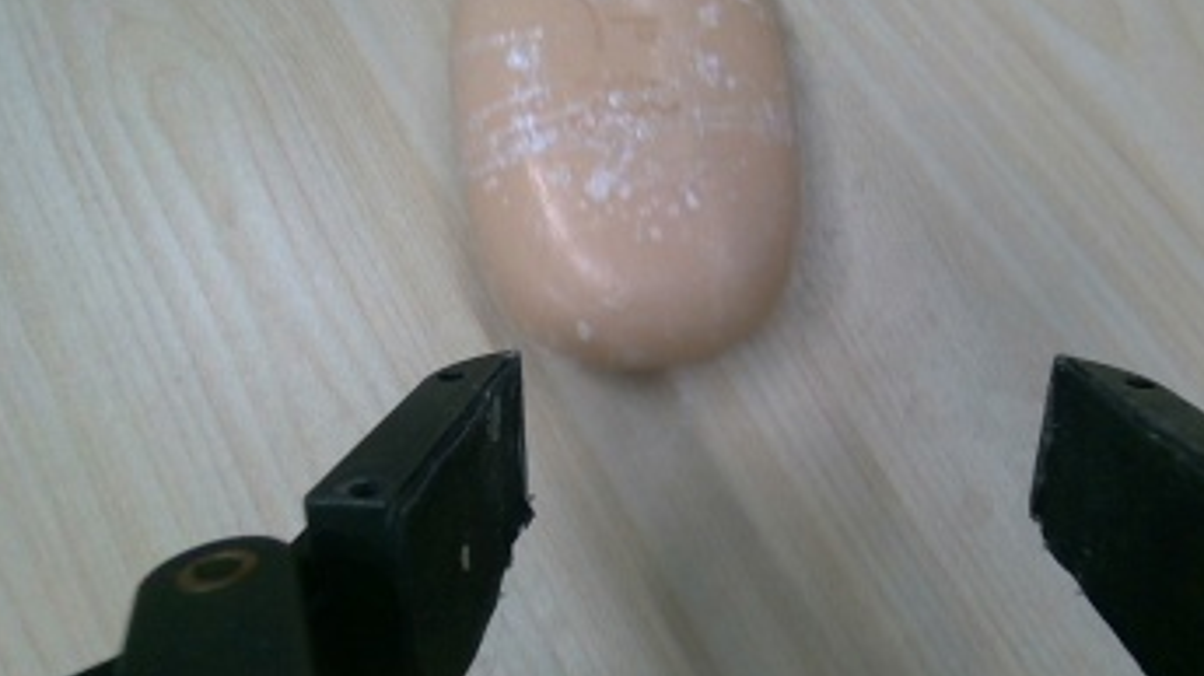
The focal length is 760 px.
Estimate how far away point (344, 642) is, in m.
0.066
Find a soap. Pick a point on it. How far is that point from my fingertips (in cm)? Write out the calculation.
Where the fingertips would meet: at (765, 387), depth ≈ 11.2 cm
Soap: at (617, 54), depth ≈ 11.9 cm
Forward = object depth - fingertip depth = 11.9 - 11.2 = 0.7 cm
Right of the fingertips ≈ -2.3 cm
Down from the fingertips ≈ -5.2 cm
Distance = sqrt(forward^2 + right^2 + down^2) = sqrt(0.7^2 + (-2.3)^2 + (-5.2)^2) = 5.7 cm
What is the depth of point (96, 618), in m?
0.131
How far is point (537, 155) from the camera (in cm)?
11.6
